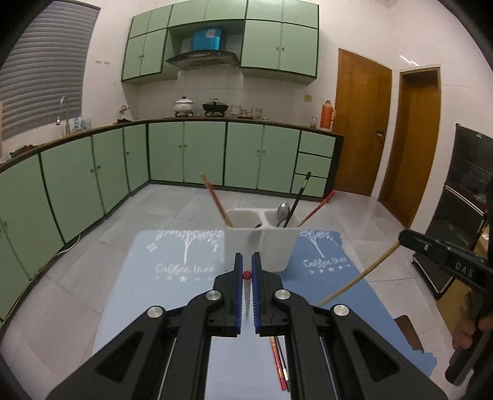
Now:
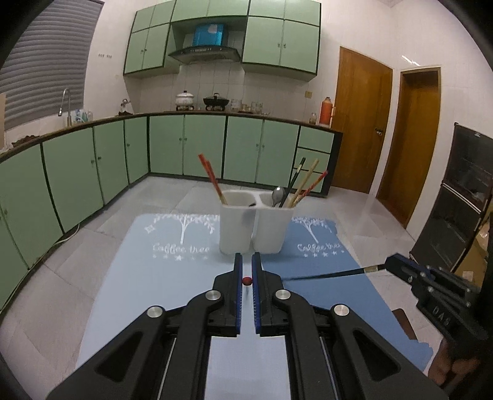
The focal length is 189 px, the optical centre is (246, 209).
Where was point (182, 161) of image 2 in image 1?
[183, 168]
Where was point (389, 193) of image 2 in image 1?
[391, 196]
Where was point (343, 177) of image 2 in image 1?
[344, 181]
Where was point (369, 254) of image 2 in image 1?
[372, 260]
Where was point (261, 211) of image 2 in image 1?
[267, 231]
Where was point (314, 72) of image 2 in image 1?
[314, 76]
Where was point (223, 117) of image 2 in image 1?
[223, 123]
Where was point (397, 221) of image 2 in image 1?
[400, 224]
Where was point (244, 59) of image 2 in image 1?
[243, 63]
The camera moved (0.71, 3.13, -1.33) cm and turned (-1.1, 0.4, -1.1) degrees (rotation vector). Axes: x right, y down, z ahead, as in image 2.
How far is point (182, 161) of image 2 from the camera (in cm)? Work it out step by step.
Match in image 1: (183, 168)
Lens distortion: small
Without the rotation = (183, 168) rotated by (1.1, -0.4, 1.1) degrees = (182, 163)
Disparity in y = 163 - 161 = 2 px, too small to triangulate
Depth by eye: about 200.4 cm
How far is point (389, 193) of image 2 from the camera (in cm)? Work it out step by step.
Match in image 1: (391, 196)
Lens distortion: too large to triangulate
Depth by eye: about 224.7 cm
